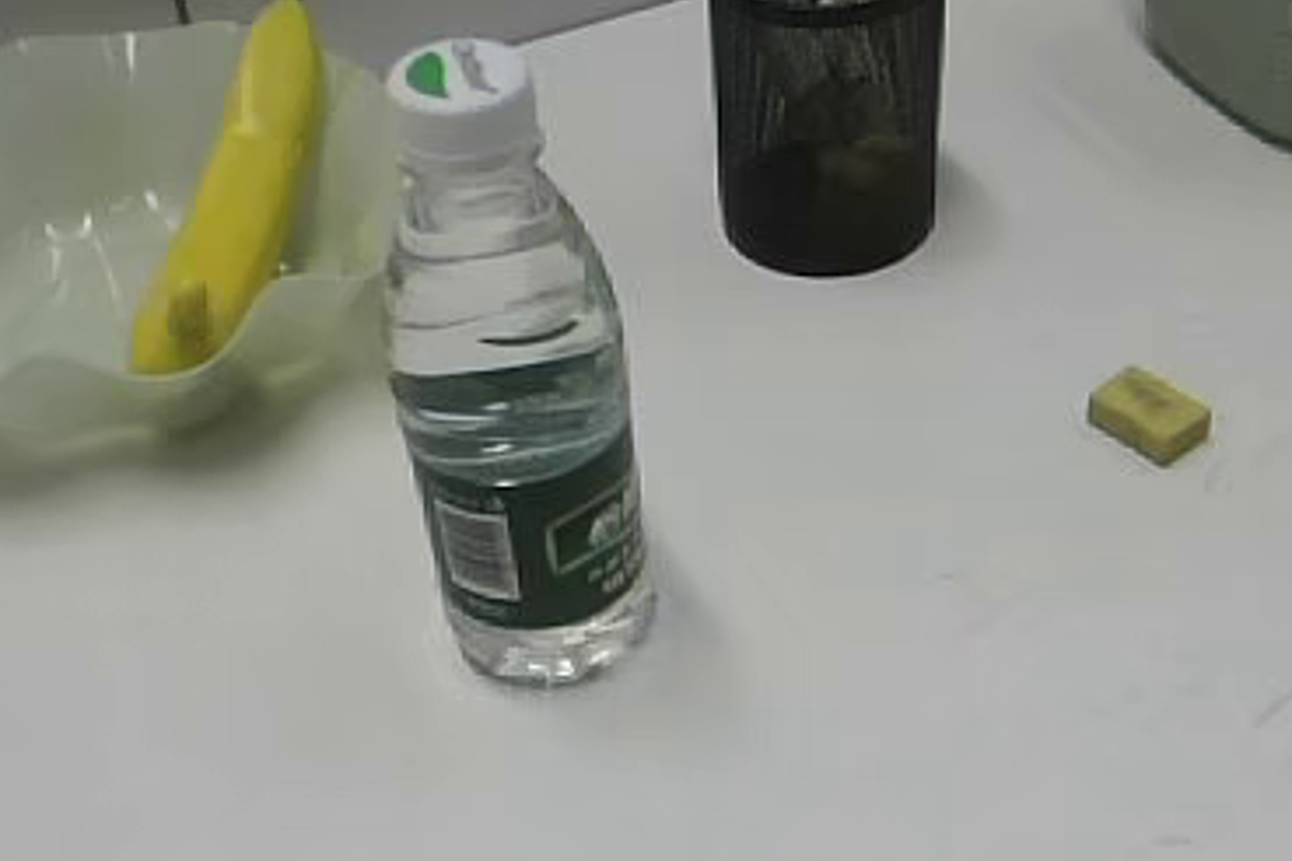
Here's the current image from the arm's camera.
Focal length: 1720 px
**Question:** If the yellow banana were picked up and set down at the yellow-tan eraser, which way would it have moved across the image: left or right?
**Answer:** Right.

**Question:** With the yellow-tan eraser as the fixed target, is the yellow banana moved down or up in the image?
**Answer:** Down.

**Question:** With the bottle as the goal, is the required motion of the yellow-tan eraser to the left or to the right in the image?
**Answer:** Left.

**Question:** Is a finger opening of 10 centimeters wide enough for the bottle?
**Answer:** Yes.

